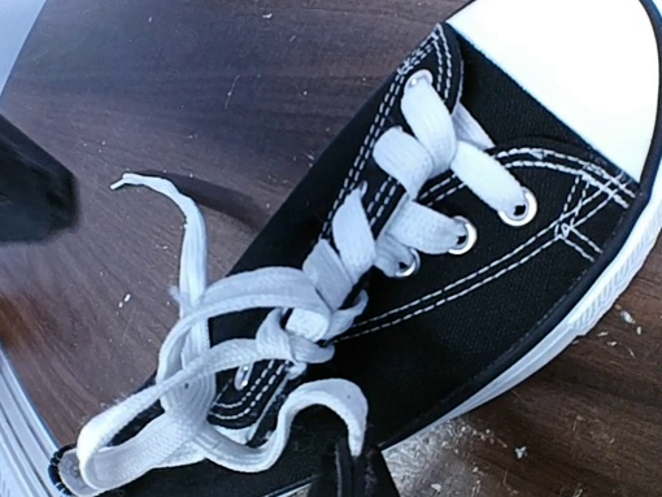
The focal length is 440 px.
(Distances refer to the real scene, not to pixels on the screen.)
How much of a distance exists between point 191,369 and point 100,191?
0.654 ft

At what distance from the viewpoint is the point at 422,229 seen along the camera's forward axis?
9.9 cm

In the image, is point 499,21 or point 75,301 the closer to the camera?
point 499,21

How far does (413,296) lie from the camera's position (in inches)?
4.38

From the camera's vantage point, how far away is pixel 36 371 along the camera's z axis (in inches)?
10.25

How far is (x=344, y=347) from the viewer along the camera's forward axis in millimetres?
120

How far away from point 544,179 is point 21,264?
36.8cm

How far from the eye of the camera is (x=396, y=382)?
0.111 metres

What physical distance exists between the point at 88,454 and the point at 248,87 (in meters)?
0.166

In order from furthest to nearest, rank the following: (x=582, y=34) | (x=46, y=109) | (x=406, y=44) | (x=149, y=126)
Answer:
(x=46, y=109) → (x=149, y=126) → (x=406, y=44) → (x=582, y=34)

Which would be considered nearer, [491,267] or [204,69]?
[491,267]

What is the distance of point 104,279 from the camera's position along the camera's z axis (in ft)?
0.745

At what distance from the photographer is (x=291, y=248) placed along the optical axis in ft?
0.409

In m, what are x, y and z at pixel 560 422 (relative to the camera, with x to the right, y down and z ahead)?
(0.065, 0.051, 0.109)

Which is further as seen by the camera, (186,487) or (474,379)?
(186,487)

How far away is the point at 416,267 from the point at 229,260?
9.5 centimetres

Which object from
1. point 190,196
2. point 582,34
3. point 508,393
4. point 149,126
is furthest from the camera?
point 149,126

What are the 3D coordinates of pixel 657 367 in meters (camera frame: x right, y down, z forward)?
(0.091, 0.035, 0.097)

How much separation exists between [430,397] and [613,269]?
55mm

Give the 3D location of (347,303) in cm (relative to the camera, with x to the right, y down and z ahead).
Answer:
(0.4, 1.2, 10.0)

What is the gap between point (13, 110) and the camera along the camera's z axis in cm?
39.8

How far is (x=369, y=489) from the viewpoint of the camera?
0.073m
